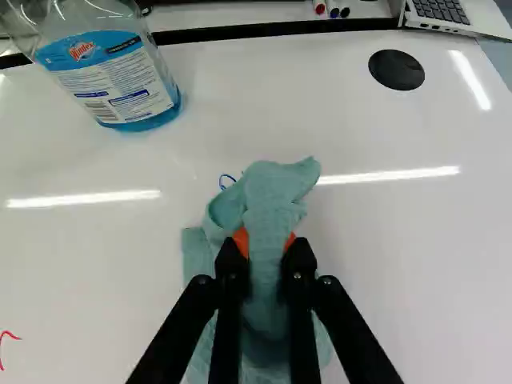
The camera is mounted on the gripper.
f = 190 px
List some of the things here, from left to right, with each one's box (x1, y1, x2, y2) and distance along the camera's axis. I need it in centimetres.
blue cleaner bottle: [0, 0, 182, 131]; 17.0 cm
whiteboard marker: [338, 0, 350, 18]; 32.0 cm
black round disc: [369, 50, 425, 90]; 30.0 cm

